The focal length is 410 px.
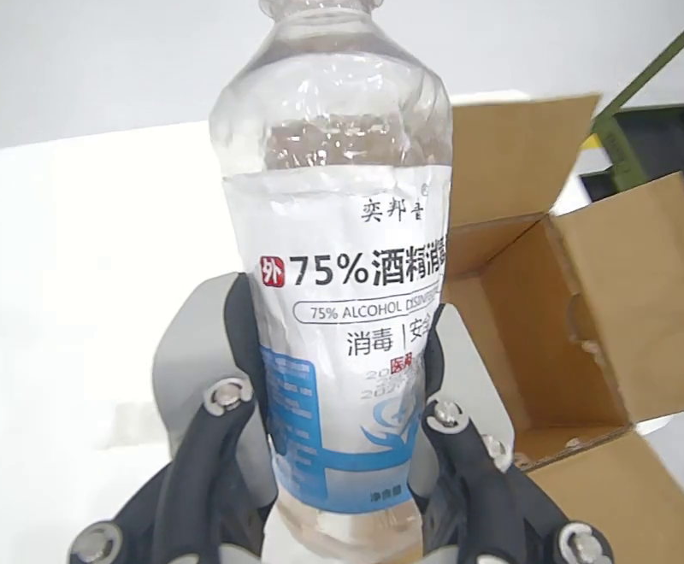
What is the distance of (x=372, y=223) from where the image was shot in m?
0.097

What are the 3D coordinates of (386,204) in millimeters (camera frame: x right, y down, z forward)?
(10, -18, 96)

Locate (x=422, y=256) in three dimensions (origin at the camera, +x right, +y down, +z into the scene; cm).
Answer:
(2.1, -0.6, 10.5)

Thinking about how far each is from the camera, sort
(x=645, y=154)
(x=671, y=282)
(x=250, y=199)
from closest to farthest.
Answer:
(x=250, y=199) → (x=671, y=282) → (x=645, y=154)

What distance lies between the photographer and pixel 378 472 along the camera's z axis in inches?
4.49

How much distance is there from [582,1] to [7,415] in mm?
2679

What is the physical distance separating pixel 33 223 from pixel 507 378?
0.627m

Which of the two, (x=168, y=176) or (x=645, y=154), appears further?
(x=645, y=154)

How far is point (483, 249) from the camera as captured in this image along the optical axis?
1.611 ft

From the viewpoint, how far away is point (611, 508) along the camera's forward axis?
31.2 centimetres

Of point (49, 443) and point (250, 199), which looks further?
point (49, 443)

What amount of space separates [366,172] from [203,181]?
50.7 centimetres

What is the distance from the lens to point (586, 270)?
41.9cm

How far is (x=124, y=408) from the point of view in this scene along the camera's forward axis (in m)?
0.437

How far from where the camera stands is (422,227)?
10.3cm

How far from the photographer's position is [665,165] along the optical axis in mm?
1047

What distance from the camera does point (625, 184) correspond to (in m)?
0.982

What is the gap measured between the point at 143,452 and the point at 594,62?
2.281 m

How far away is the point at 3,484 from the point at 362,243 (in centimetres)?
50.3

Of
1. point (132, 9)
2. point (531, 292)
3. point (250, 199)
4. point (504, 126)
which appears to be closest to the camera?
point (250, 199)

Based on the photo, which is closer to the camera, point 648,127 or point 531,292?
point 531,292

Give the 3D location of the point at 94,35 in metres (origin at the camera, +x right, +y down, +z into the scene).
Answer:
(-0.801, -0.799, 1.332)
